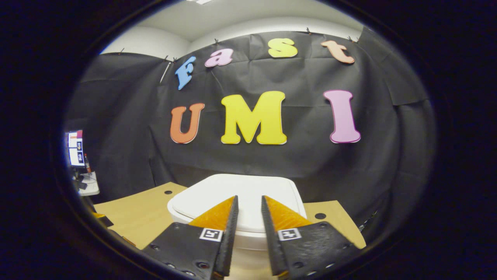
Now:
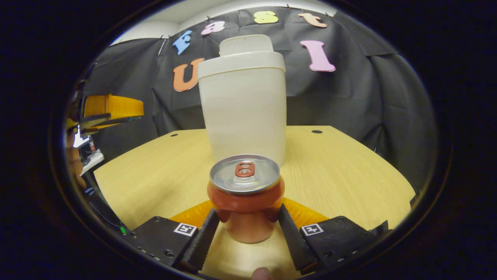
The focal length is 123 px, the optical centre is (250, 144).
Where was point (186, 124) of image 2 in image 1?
[182, 180]
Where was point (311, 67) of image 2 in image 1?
[333, 137]
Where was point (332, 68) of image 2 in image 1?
[357, 137]
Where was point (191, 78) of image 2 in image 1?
[188, 129]
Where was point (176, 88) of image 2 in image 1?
[173, 137]
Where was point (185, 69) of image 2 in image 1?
[183, 114]
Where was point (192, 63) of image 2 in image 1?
[191, 108]
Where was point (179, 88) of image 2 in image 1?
[176, 138]
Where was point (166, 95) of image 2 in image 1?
[163, 141]
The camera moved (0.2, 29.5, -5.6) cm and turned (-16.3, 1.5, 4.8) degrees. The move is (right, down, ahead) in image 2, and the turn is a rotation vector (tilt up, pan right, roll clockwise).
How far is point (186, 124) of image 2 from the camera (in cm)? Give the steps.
In image 1: (182, 180)
Lens distortion: too large to triangulate
Depth ≈ 88.7 cm
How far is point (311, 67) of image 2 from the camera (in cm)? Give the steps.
In image 1: (333, 137)
Lens distortion: too large to triangulate
Depth ≈ 51.3 cm
